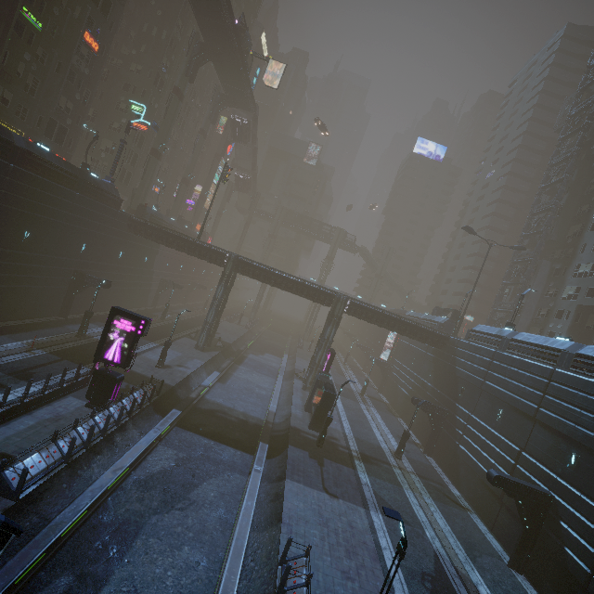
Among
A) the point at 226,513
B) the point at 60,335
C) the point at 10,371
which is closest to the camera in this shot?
the point at 226,513

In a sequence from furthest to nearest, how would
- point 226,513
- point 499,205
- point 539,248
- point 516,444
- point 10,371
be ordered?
point 499,205 → point 539,248 → point 516,444 → point 10,371 → point 226,513

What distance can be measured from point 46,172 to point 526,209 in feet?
263

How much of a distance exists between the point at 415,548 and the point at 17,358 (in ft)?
88.1

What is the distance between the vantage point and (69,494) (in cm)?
1271

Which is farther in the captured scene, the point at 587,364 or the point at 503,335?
the point at 503,335

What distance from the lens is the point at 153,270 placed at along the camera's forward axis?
44.0 meters

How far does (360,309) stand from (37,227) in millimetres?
31056

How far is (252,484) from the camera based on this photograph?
16.8m

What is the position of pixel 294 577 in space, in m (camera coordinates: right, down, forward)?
(-0.09, 10.68, 11.30)

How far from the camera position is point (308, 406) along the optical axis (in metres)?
28.8

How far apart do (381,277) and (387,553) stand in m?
69.1

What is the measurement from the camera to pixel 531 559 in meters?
17.1

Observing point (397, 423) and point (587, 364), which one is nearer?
point (587, 364)

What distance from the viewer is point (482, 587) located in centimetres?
1504

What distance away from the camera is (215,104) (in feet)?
170

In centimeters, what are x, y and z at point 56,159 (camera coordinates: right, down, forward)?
(-1953, -1117, 2408)

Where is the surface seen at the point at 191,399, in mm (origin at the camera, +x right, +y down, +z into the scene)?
(-8385, 8163, 23641)

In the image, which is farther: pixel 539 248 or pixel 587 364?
pixel 539 248

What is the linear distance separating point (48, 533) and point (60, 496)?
219cm

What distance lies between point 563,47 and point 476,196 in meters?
31.2

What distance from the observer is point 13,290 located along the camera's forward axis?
23703 millimetres

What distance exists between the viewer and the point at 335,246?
7919 centimetres
